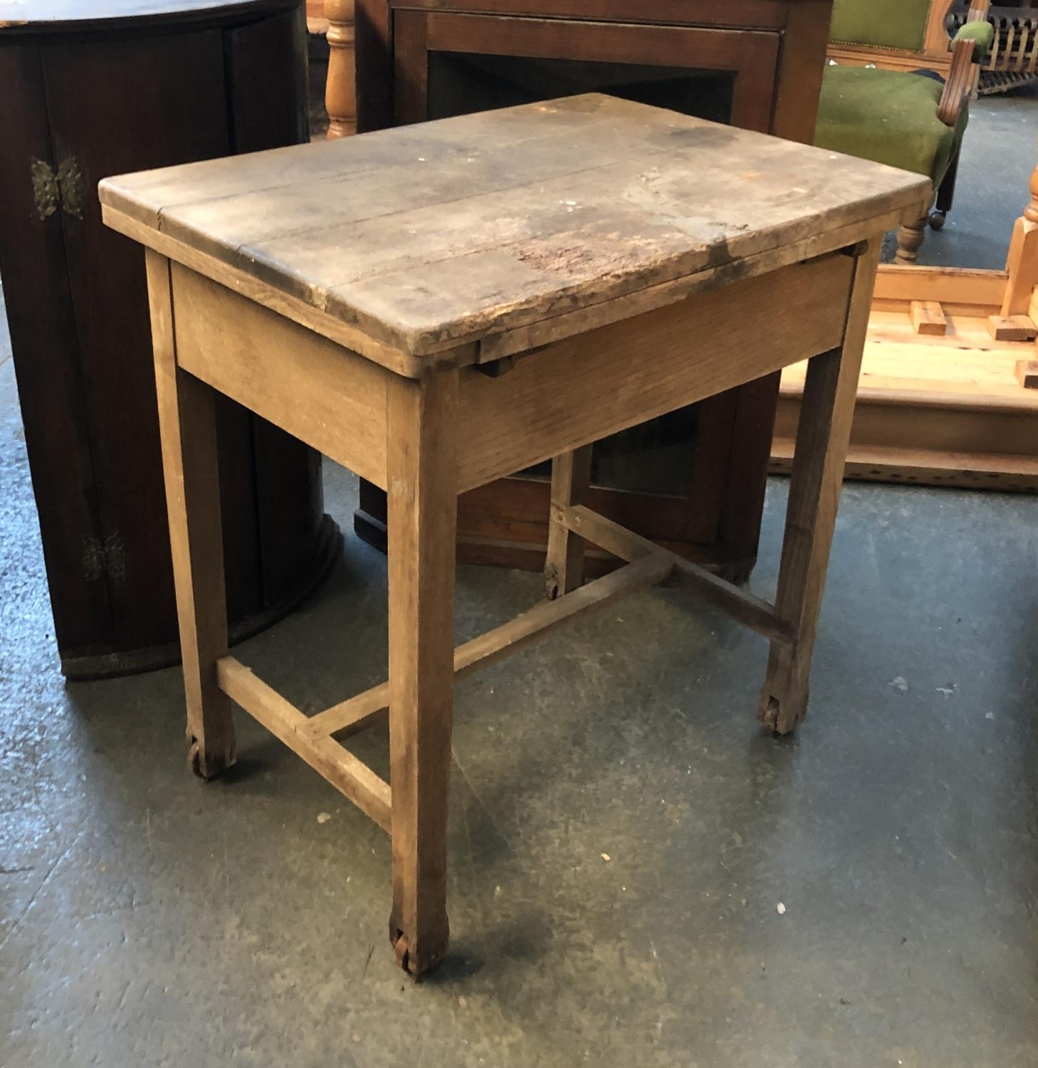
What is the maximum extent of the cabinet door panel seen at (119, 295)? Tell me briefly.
Approximately 0.85 m.
